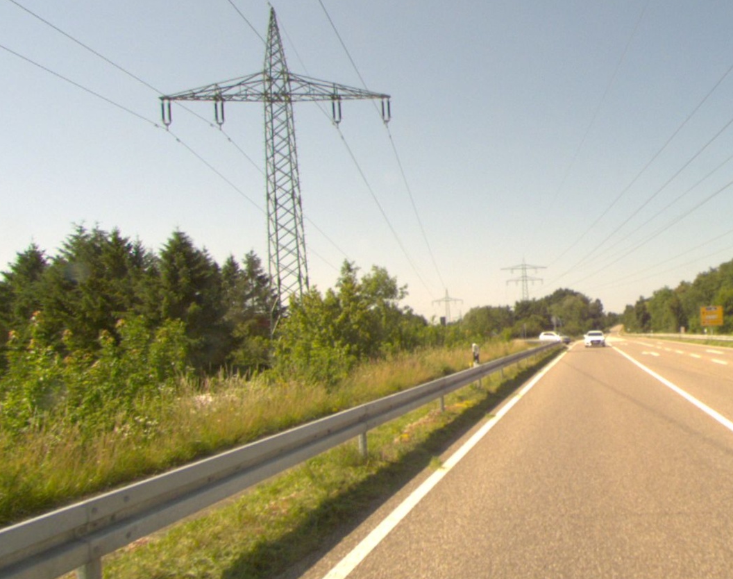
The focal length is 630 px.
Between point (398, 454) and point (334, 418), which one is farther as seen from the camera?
point (334, 418)

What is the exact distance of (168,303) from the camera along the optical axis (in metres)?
56.2

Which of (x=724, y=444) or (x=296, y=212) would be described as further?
(x=296, y=212)

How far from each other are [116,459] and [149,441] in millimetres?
662

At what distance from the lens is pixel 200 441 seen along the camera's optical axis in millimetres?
10919

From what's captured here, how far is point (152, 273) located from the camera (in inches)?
2442

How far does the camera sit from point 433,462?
8129mm

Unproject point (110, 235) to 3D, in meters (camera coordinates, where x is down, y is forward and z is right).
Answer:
(-4.55, 68.53, -21.01)

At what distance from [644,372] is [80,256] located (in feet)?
190

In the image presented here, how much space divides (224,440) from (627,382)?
11.8 metres

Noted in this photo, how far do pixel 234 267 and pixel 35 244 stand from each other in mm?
17477

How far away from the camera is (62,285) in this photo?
221 ft

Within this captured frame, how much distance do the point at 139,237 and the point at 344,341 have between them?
44.1 m

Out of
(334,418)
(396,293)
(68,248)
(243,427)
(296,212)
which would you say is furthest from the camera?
(68,248)

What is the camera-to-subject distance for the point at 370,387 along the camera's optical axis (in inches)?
706

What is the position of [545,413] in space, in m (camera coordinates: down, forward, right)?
(2.43, 11.99, 3.49)

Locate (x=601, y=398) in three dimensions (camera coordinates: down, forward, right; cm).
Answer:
(257, 1410, 551)

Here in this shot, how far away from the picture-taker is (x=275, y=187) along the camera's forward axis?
4873cm

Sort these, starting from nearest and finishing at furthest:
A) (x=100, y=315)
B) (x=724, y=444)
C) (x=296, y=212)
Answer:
(x=724, y=444), (x=296, y=212), (x=100, y=315)

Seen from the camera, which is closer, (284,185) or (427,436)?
(427,436)

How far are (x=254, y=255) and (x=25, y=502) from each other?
72.8 metres

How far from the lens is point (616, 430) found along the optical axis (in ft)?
31.4

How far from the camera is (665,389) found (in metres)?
15.1
